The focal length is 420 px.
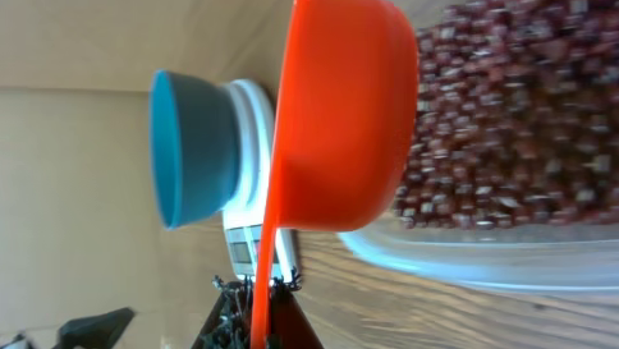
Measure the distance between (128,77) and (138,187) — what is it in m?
0.315

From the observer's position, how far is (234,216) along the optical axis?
0.473 metres

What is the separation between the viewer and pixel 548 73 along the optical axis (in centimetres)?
14.9

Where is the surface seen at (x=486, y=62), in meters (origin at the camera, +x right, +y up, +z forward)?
(0.069, 0.045, 0.169)

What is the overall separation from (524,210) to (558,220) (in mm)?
13

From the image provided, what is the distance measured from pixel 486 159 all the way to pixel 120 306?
115.4 cm

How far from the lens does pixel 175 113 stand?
34.9 cm

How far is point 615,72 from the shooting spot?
5.14 inches

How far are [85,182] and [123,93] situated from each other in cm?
27.0

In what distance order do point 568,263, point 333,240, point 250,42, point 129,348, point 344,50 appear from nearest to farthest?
point 344,50
point 568,263
point 333,240
point 250,42
point 129,348

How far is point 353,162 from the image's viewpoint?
9.1cm

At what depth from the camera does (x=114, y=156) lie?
111.3 centimetres

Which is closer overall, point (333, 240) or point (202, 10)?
point (333, 240)

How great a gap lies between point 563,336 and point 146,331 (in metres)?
1.149

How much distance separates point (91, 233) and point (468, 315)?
108.2 cm

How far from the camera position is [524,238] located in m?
0.149

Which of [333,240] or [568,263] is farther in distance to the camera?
[333,240]

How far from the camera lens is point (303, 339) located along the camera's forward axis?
67mm

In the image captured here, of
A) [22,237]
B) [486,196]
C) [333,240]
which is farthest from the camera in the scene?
[22,237]

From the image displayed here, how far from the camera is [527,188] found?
15.1 centimetres

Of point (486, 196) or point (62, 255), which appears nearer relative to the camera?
point (486, 196)

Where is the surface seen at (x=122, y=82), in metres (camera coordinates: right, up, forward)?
(-0.491, 0.241, 1.032)

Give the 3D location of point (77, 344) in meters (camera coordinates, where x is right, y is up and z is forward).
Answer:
(-0.275, -0.202, 0.474)
